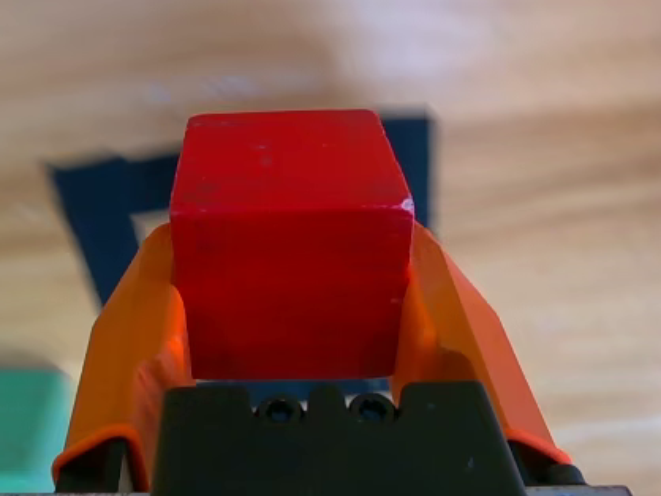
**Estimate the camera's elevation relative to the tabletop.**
It's 149 mm up.

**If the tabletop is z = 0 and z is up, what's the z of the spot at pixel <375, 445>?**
Its height is 102 mm.

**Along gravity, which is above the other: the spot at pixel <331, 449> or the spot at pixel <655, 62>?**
It's the spot at pixel <331, 449>.

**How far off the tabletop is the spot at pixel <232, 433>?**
Its height is 100 mm.

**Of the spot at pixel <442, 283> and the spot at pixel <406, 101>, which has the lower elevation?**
The spot at pixel <406, 101> is lower.

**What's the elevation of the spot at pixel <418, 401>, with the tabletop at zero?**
It's 96 mm up.

